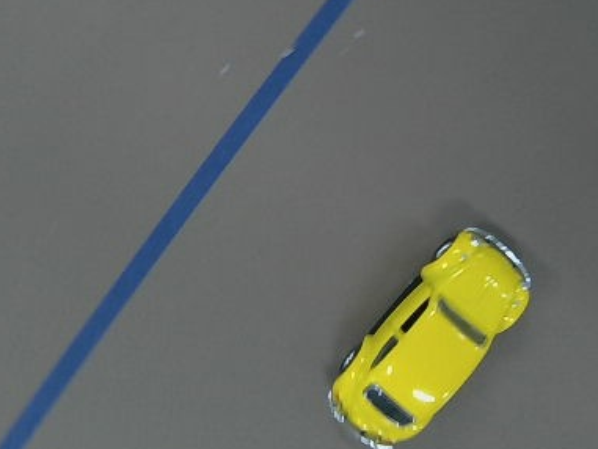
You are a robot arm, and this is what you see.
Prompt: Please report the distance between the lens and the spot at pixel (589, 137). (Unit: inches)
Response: About 14 inches.

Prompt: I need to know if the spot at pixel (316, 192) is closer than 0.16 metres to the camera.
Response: nope

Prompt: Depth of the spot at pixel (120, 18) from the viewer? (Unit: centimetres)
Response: Around 35 centimetres.

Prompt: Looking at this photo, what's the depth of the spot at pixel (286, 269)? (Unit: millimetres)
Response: About 361 millimetres.

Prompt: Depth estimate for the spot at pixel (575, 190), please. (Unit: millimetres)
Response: 364 millimetres, roughly.

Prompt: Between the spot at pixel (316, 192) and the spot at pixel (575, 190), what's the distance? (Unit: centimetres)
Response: Looks like 13 centimetres.

